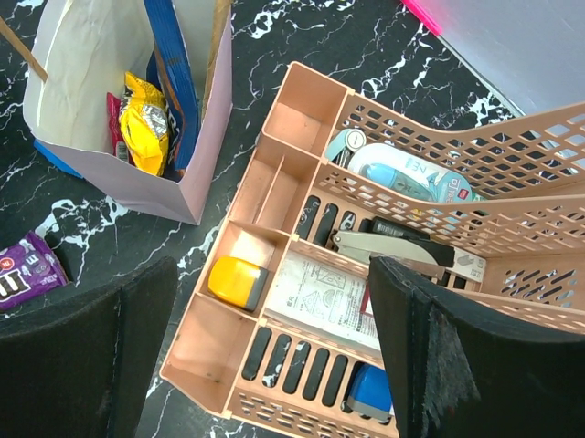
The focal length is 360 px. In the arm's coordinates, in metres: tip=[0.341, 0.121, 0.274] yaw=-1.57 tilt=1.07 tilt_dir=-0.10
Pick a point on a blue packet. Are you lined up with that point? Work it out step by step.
Blue packet: pixel (175, 84)
Where the gripper would land, going straight down: (240, 276)
Error right in the image ≈ -0.054 m
Error up in the image ≈ 0.125 m
Image right, in the arm's axes = (cos(yaw), sin(yaw)) = (cos(-1.57), sin(-1.57)) = (0.001, -1.000)
Image up, in the arm's axes = (-sin(yaw), cos(yaw)) = (1.000, 0.001)
Move = error right × image right + error up × image up = -0.054 × (0.001, -1.000) + 0.125 × (1.000, 0.001) = (0.125, 0.054) m
New position = tip + move = (0.341, 0.121) + (0.125, 0.054) = (0.466, 0.175) m
Length of the move = √(0.125² + 0.054²) = 0.136 m
Lined up (within 0.02 m)? 0.136 ≥ 0.02, so no
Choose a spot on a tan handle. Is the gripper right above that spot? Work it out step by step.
Tan handle: pixel (23, 52)
Where the gripper would land, going straight down: (240, 276)
Error right in the image ≈ -0.121 m
Error up in the image ≈ 0.105 m
Image right, in the arm's axes = (cos(yaw), sin(yaw)) = (cos(-1.57), sin(-1.57)) = (0.001, -1.000)
Image up, in the arm's axes = (-sin(yaw), cos(yaw)) = (1.000, 0.001)
Move = error right × image right + error up × image up = -0.121 × (0.001, -1.000) + 0.105 × (1.000, 0.001) = (0.105, 0.121) m
New position = tip + move = (0.341, 0.121) + (0.105, 0.121) = (0.446, 0.242) m
Length of the move = √(0.105² + 0.121²) = 0.160 m
Lined up (within 0.02 m)? 0.160 ≥ 0.02, so no
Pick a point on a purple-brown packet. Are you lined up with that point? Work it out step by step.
Purple-brown packet: pixel (31, 269)
Where the gripper would land, going straight down: (240, 276)
Error right in the image ≈ -0.197 m
Error up in the image ≈ 0.007 m
Image right, in the arm's axes = (cos(yaw), sin(yaw)) = (cos(-1.57), sin(-1.57)) = (0.001, -1.000)
Image up, in the arm's axes = (-sin(yaw), cos(yaw)) = (1.000, 0.001)
Move = error right × image right + error up × image up = -0.197 × (0.001, -1.000) + 0.007 × (1.000, 0.001) = (0.007, 0.197) m
New position = tip + move = (0.341, 0.121) + (0.007, 0.197) = (0.348, 0.318) m
Length of the move = √(0.007² + 0.197²) = 0.197 m
Lined up (within 0.02 m)? 0.197 ≥ 0.02, so no
